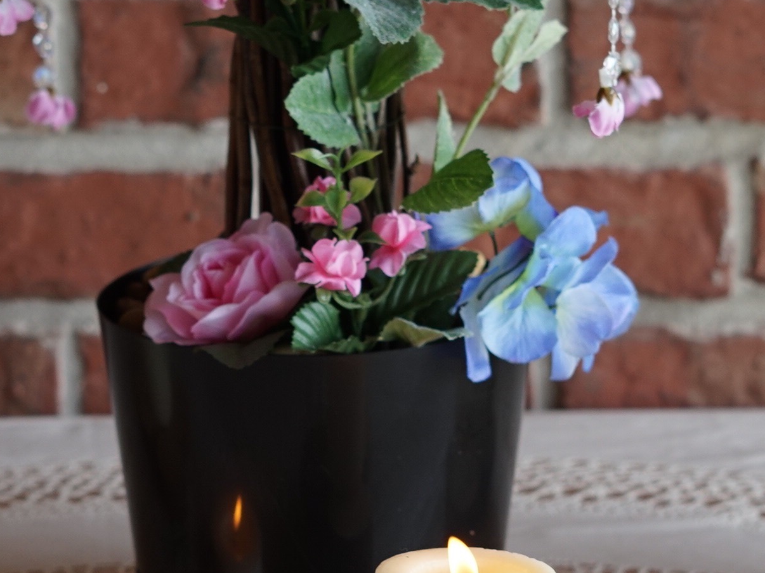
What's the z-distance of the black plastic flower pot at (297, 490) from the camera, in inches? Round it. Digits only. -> 40
